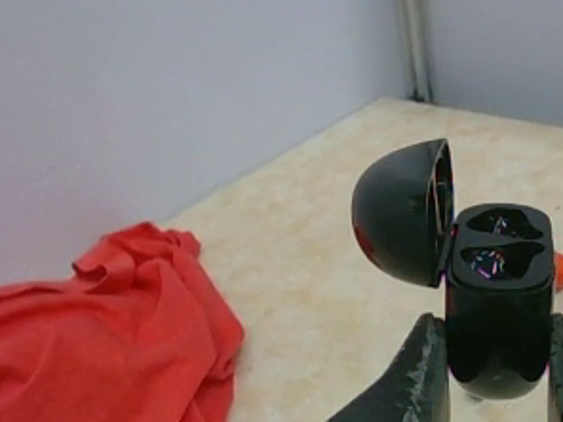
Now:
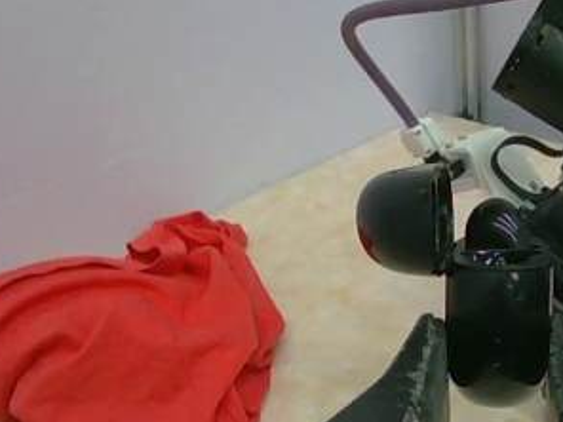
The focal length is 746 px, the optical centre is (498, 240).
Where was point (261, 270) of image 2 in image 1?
[215, 278]
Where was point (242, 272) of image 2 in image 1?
[195, 282]
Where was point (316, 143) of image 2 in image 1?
[264, 141]
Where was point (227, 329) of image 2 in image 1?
[182, 344]
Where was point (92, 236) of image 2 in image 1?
[36, 259]
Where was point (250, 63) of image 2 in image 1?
[185, 65]
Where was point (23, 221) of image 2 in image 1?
out of view
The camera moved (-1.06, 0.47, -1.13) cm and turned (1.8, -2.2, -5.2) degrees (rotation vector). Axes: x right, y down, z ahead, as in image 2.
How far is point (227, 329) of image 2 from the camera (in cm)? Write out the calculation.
Same point in image 1: (182, 344)
Lens distortion: small
Corrected for the turn = (182, 344) rotated by (-1.8, 2.2, 5.2) degrees = (205, 339)
Shift in x = 205 - 227 = -22 px
Pixels from centre = 205 - 498 = -293 px
Depth = (focal length × move right - pixels from centre × move ahead) / shift = (746 × (-1.06) - (-293) × (-1.13)) / (-22) = (-790.76 - 331.09) / (-22) = -1121.85 / (-22) = 51.0 cm
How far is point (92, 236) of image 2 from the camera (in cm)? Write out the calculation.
Same point in image 1: (36, 259)
Lens distortion: too large to triangulate
Depth ≈ 66.5 cm
